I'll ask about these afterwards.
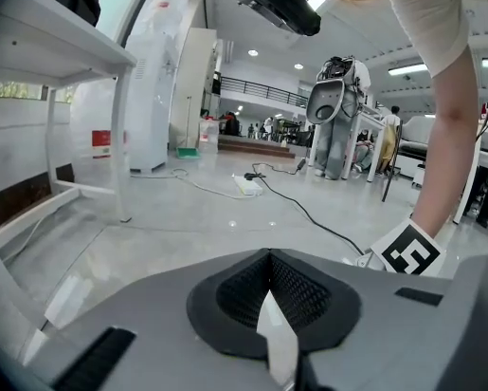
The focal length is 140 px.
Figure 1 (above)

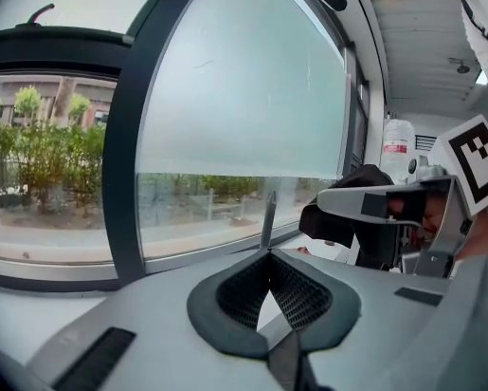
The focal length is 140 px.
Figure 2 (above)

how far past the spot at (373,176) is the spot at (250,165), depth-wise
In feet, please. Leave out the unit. 1.2
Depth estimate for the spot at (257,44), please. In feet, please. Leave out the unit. 1.5
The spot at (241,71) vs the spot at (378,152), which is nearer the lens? spot at (241,71)
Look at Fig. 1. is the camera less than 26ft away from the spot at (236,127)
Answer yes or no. Yes.
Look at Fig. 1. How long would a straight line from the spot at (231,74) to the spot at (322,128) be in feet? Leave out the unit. 16.3
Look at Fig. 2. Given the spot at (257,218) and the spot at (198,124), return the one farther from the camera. spot at (257,218)
